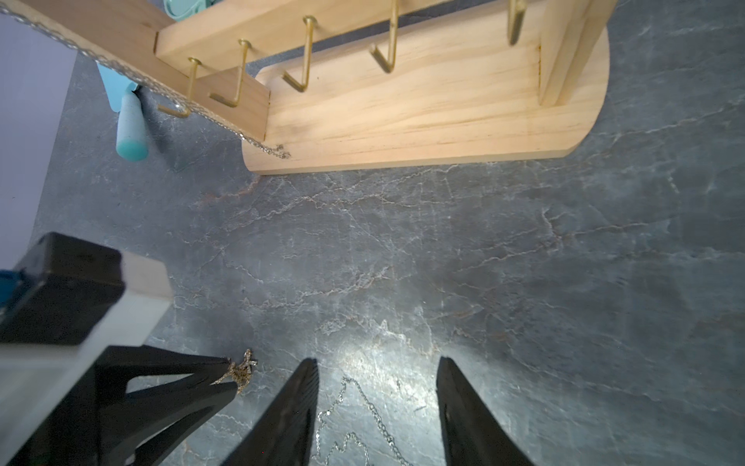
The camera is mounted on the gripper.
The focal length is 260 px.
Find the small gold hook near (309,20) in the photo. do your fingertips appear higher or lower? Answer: Lower
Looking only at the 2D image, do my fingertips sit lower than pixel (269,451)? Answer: No
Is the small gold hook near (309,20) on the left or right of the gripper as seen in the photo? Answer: Left
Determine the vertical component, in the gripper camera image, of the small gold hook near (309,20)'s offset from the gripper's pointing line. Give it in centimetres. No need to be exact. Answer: Up: 11 cm
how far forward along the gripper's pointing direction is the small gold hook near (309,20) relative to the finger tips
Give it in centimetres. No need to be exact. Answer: 7 cm
